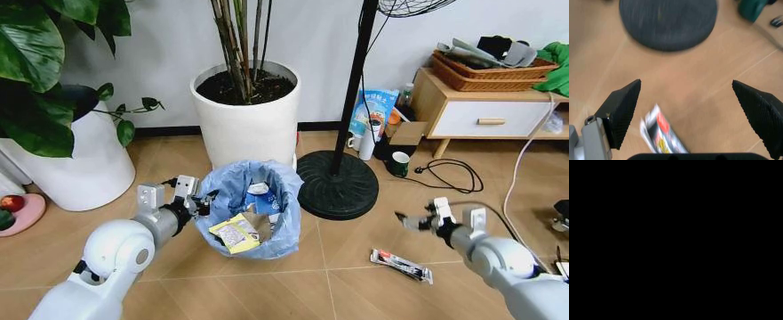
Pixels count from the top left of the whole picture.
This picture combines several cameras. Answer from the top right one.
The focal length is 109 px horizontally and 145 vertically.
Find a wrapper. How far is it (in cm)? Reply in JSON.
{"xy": [661, 133], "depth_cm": 28.1}
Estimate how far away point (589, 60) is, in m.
0.385
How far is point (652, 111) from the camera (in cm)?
32.6
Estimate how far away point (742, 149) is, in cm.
29.4
